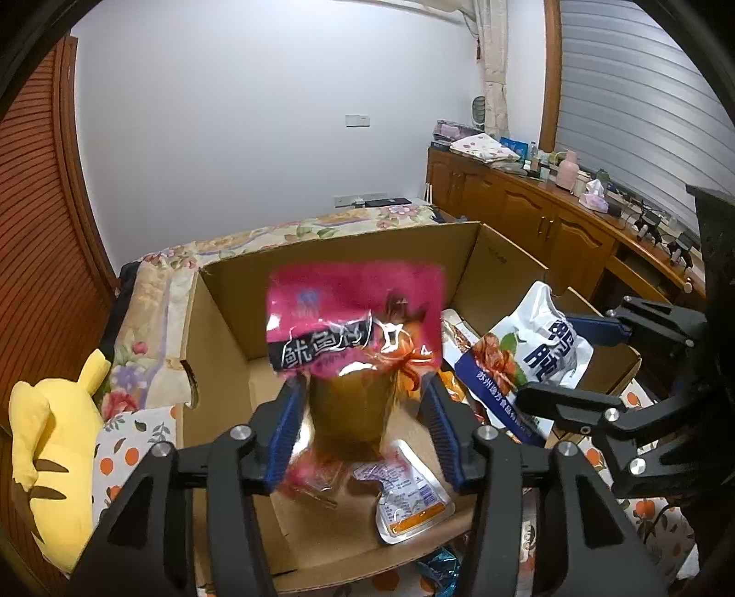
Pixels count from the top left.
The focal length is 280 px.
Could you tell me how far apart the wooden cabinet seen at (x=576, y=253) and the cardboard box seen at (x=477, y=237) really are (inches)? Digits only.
45.9
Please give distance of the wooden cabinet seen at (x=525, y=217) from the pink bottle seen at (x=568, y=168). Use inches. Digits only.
16.6
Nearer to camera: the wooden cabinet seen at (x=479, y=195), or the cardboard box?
cardboard box
